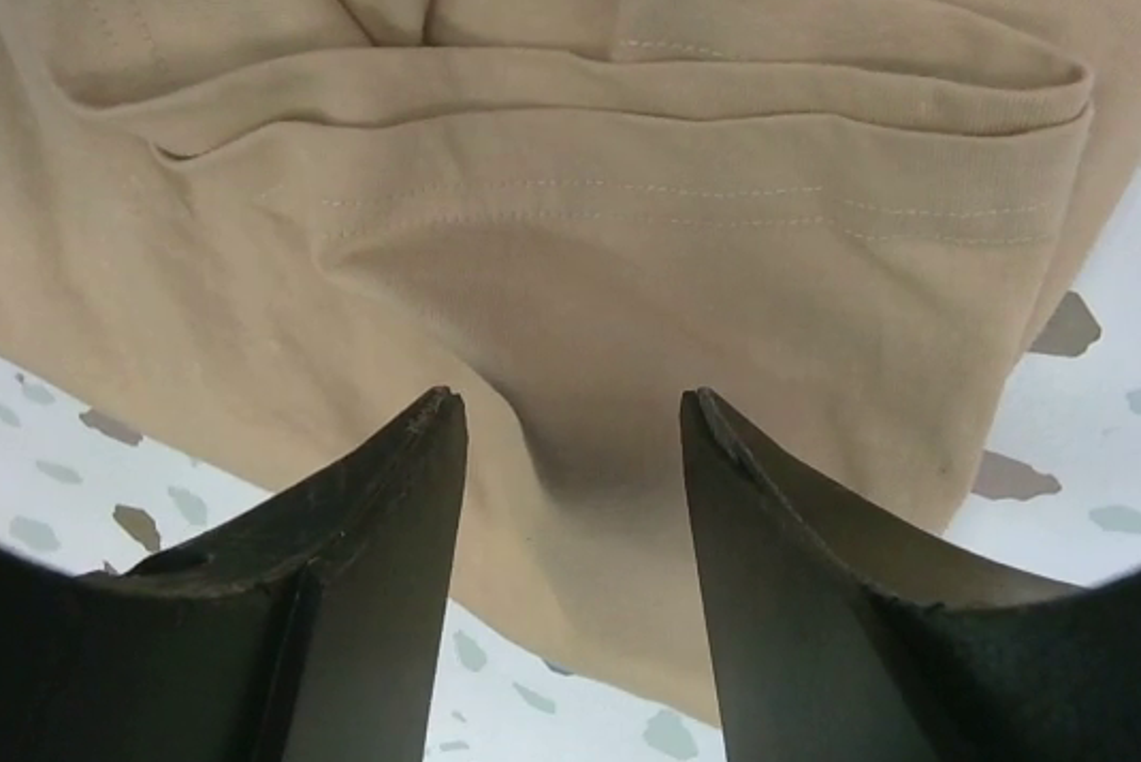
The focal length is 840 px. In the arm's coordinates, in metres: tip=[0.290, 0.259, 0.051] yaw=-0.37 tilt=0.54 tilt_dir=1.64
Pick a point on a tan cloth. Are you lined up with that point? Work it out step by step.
Tan cloth: at (572, 99)
Where the gripper would land: (591, 365)
Gap right in the image ≈ -0.008 m
Gap up in the image ≈ 0.048 m
Image right, in the arm's axes = (cos(yaw), sin(yaw)) = (cos(-0.37), sin(-0.37)) = (0.932, -0.362)
Image up, in the arm's axes = (-sin(yaw), cos(yaw)) = (0.362, 0.932)
Move = gap right × image right + gap up × image up = -0.008 × (0.932, -0.362) + 0.048 × (0.362, 0.932) = (0.010, 0.048) m
Target = tip + move = (0.290, 0.259) + (0.010, 0.048) = (0.300, 0.307) m
Distance to move = √(0.010² + 0.048²) = 0.049 m
Lined up (within 0.02 m)? 0.049 ≥ 0.02, so no
